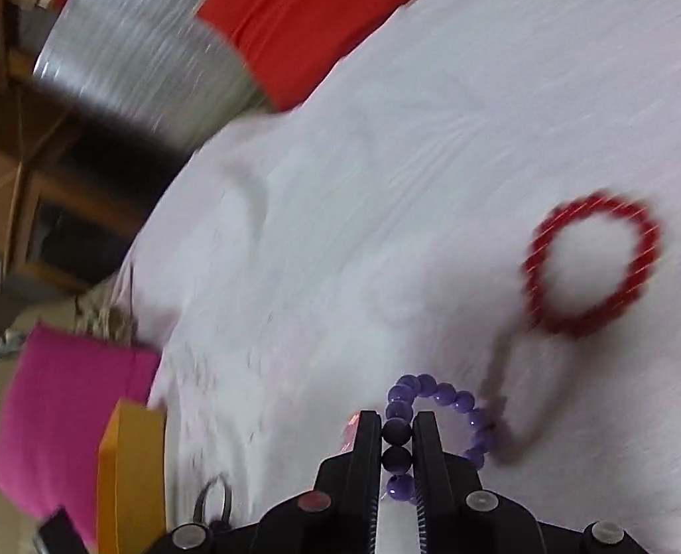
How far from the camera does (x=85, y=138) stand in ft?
3.014

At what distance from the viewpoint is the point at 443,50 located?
1.028 feet

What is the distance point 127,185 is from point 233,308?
779 millimetres

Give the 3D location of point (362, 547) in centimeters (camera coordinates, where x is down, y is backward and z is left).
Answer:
(5.1, -6.5, -0.3)

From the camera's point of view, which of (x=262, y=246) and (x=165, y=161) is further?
(x=165, y=161)

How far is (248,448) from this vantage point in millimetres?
297

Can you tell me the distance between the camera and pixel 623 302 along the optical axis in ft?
0.410

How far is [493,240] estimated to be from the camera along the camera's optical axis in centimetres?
18.5

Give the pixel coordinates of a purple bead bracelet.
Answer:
(437, 411)

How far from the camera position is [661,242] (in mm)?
124

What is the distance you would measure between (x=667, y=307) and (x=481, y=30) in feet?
0.912

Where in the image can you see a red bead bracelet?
(591, 274)

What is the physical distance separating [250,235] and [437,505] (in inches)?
16.20

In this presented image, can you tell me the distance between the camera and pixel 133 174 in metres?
0.995

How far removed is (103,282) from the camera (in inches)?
38.89

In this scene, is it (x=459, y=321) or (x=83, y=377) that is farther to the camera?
(x=83, y=377)

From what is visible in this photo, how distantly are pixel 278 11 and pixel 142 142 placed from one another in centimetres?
57.1

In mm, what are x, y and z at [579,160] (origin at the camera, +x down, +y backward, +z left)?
(-59, -166, -112)

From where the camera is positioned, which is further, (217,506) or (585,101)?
(217,506)
